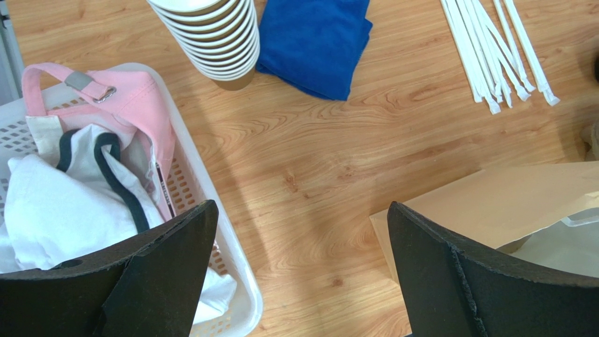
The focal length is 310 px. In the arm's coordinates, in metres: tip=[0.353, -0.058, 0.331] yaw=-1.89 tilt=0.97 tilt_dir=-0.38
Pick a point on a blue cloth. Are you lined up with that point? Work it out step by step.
Blue cloth: pixel (315, 31)
Spot straight below the gripper: (284, 203)
Error right in the picture: about 0.041 m
Error up in the picture: about 0.258 m
Picture right, in the arm's axes = (cos(yaw), sin(yaw)) = (cos(-1.89), sin(-1.89)) = (-0.314, -0.949)
Picture up, in the arm's axes = (-sin(yaw), cos(yaw)) = (0.949, -0.314)
Move = error right * picture right + error up * picture up = 0.041 * (-0.314, -0.949) + 0.258 * (0.949, -0.314) = (0.232, -0.120) m
New position = tip + move = (0.353, -0.058) + (0.232, -0.120) = (0.585, -0.178) m
Distance to move = sqrt(0.232^2 + (-0.120)^2) = 0.261 m
Lined up (within 0.02 m)? 0.261 >= 0.02, so no
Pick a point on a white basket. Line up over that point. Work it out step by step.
White basket: pixel (186, 184)
Spot straight below the gripper: (284, 203)
Error right in the picture: about -0.147 m
Error up in the picture: about 0.027 m
Picture right, in the arm's axes = (cos(yaw), sin(yaw)) = (cos(-1.89), sin(-1.89)) = (-0.314, -0.949)
Picture up, in the arm's axes = (-sin(yaw), cos(yaw)) = (0.949, -0.314)
Move = error right * picture right + error up * picture up = -0.147 * (-0.314, -0.949) + 0.027 * (0.949, -0.314) = (0.072, 0.131) m
New position = tip + move = (0.353, -0.058) + (0.072, 0.131) = (0.425, 0.073) m
Distance to move = sqrt(0.072^2 + 0.131^2) = 0.149 m
Already lined up (within 0.02 m)? 0.149 >= 0.02, so no
